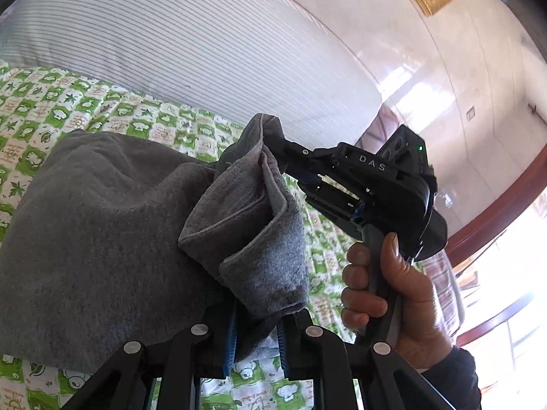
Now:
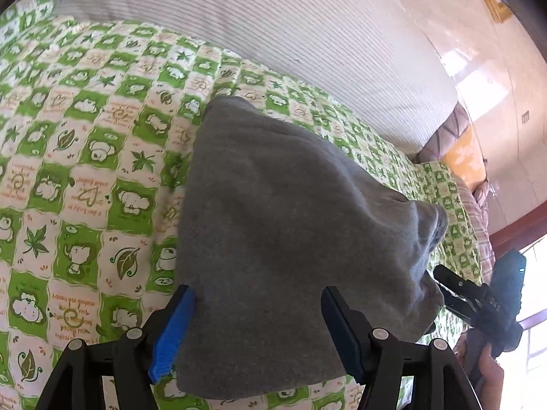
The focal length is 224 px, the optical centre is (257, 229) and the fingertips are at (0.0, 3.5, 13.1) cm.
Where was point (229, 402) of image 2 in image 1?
[34, 376]
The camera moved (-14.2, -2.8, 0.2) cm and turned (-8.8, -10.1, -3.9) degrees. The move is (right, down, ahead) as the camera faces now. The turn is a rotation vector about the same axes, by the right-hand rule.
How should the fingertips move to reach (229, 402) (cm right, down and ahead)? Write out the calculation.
Same point in image 1: (34, 376)
Lens distortion: too large to triangulate
Depth ≈ 11.4 cm
Right of the camera ≈ -1.9 cm
Down from the camera ≈ 11.5 cm
Offset = (right, down, depth) − fingertips = (-1.9, 11.5, 11.4) − (0.0, 3.5, 13.1) = (-1.9, 8.0, -1.7) cm
Between the fingers? no
